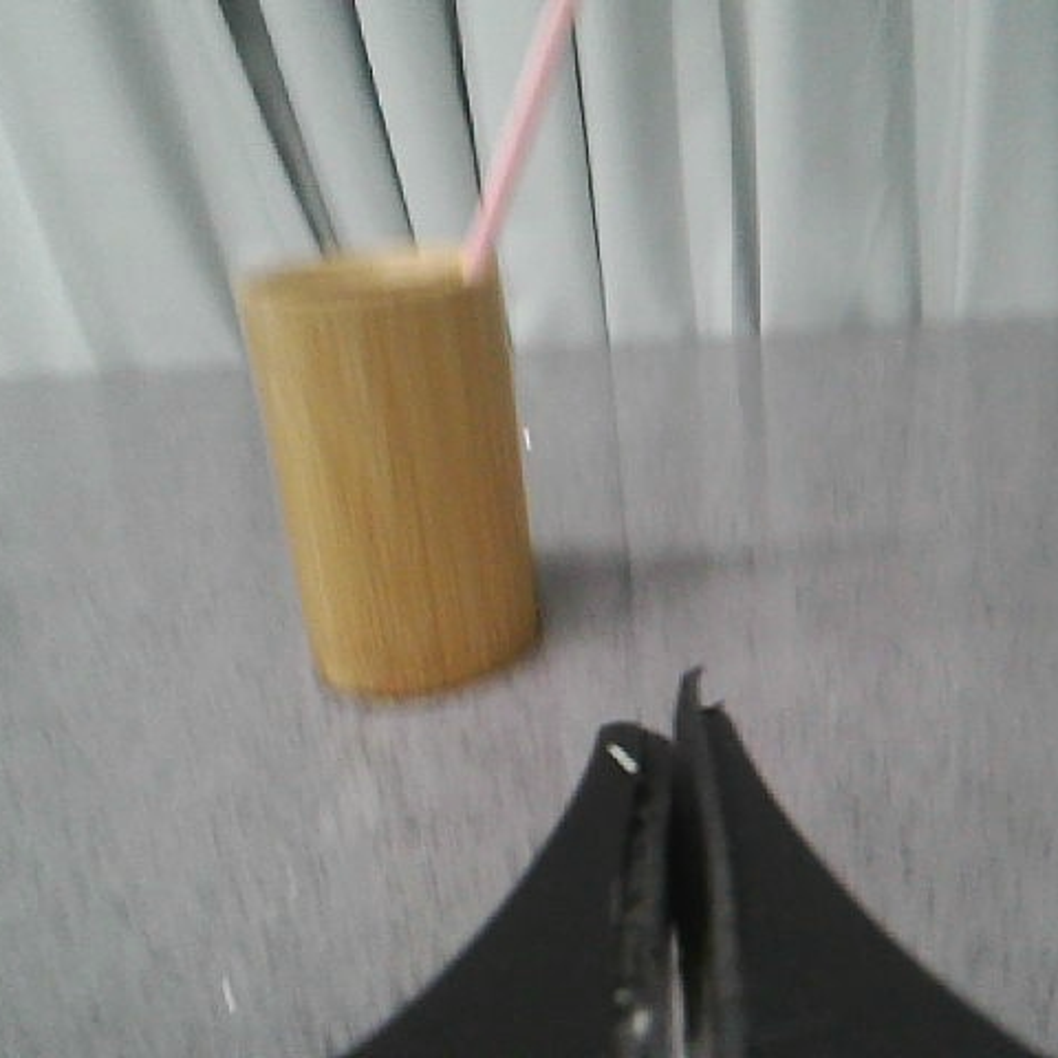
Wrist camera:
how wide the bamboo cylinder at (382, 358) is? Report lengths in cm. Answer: 7.6 cm.
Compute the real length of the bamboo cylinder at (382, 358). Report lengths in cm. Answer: 15.1 cm.
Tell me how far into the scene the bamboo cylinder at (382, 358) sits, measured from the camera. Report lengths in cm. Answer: 31.8 cm.
